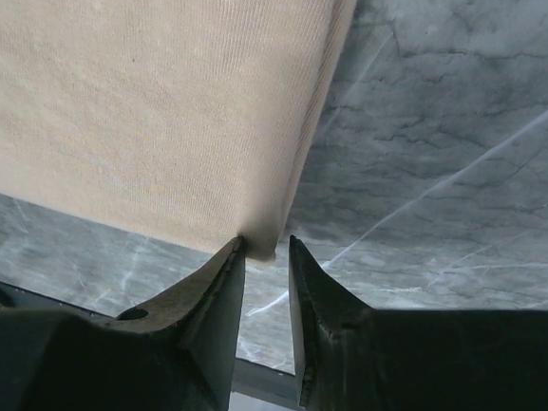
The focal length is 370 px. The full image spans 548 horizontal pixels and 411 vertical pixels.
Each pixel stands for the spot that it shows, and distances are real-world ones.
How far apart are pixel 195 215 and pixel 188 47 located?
0.235 ft

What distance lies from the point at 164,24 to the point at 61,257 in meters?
0.222

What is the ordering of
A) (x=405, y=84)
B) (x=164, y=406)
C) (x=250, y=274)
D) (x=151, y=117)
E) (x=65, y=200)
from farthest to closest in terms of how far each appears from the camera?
1. (x=250, y=274)
2. (x=65, y=200)
3. (x=151, y=117)
4. (x=405, y=84)
5. (x=164, y=406)

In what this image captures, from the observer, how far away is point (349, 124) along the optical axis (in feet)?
0.348

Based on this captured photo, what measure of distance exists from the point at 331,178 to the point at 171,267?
13.0 centimetres

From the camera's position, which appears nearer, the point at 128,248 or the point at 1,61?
the point at 1,61

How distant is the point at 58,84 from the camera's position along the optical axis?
11.4 centimetres

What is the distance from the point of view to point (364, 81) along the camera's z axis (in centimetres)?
9.5

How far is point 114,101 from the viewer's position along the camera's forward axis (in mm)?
114

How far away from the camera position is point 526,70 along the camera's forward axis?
81 millimetres

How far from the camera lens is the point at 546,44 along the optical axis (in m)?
0.076

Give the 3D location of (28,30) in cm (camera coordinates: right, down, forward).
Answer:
(-6.8, -4.8, 10.2)

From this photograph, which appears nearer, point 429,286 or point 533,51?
point 533,51

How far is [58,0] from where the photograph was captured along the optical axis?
0.093 m

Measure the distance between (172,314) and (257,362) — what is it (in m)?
0.273

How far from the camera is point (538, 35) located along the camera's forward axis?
0.247 feet

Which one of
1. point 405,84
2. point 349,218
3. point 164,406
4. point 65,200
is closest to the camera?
point 164,406

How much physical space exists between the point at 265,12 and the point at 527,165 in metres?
0.080

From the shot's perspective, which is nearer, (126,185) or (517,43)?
(517,43)

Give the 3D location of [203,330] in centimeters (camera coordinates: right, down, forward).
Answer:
(-1.5, 2.6, 7.9)

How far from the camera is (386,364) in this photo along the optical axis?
0.032m

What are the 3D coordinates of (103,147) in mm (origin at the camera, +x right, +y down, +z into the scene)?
(-60, -20, 131)

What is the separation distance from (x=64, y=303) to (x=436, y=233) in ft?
1.152
